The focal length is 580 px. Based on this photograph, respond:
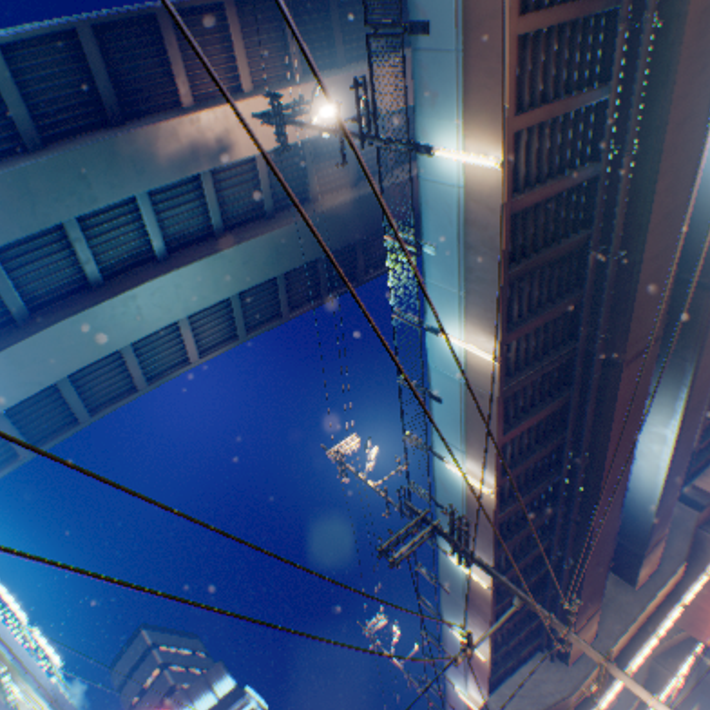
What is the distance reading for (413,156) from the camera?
1233 inches

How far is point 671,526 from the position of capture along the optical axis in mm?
31020

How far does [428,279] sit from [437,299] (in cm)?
59

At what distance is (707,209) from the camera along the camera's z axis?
18127 millimetres

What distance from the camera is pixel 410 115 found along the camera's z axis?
3004cm

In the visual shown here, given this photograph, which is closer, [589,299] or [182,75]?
[589,299]

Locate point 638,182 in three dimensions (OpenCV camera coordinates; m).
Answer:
(6.54, -4.02, 13.74)

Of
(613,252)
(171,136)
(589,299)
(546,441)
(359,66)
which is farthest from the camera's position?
(359,66)

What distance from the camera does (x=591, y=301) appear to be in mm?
16236

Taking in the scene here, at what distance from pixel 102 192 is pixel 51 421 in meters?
10.1

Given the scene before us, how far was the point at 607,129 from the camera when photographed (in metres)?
13.3

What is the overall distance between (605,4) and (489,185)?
4.10 m

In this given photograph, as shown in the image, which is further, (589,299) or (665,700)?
(665,700)

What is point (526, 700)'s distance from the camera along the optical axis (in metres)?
24.9

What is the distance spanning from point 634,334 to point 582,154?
17.1 feet

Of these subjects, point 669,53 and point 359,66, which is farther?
point 359,66

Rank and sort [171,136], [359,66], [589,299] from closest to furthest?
[589,299], [171,136], [359,66]

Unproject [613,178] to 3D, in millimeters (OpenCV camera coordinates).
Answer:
(6149, -4242, 14164)

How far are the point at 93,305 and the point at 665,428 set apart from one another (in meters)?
22.5

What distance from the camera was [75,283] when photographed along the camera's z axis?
22.2m

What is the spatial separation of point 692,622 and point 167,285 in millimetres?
37618

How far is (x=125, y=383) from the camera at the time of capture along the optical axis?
25582 mm

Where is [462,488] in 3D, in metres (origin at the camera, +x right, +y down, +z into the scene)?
(3.48, 4.34, 19.14)
